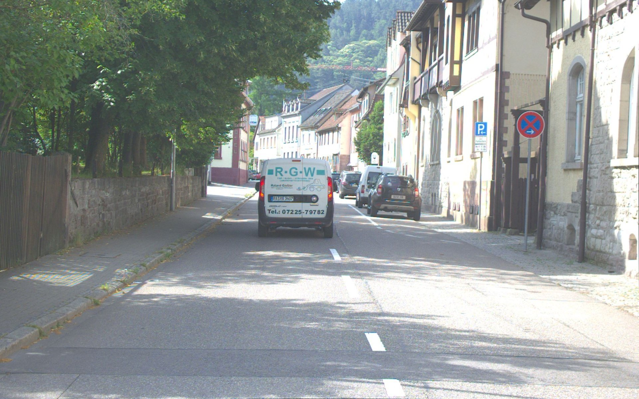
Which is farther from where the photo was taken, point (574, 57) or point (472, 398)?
point (574, 57)

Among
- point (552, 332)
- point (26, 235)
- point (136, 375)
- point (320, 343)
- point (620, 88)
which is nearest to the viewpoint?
point (136, 375)

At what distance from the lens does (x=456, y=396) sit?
781cm

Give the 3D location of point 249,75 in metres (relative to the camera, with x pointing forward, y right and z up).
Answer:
(28.98, -1.73, 3.02)

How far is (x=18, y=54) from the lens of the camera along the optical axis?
37.2 ft

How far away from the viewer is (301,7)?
25.3 m

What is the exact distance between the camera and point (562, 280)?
18.1 meters

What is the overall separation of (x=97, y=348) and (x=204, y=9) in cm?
1575

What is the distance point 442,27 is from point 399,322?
3974cm

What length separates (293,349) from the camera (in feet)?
31.3

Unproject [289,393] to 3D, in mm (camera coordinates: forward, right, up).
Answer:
(7824, -195, -1353)

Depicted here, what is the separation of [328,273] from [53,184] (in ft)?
14.2

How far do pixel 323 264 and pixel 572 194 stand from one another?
311 inches

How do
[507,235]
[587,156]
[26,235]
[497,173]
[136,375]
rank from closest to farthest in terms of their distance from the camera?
1. [136,375]
2. [26,235]
3. [587,156]
4. [507,235]
5. [497,173]

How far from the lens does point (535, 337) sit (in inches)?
425

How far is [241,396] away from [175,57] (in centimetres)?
1642

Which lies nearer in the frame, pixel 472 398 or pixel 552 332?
pixel 472 398

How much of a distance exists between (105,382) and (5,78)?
15.9ft

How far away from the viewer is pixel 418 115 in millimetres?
64430

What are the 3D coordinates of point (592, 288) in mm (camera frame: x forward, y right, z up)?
(16956, 4092, -1378)

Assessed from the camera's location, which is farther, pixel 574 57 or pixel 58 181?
pixel 574 57

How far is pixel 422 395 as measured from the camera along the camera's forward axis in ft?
25.6

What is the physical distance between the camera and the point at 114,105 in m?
23.1
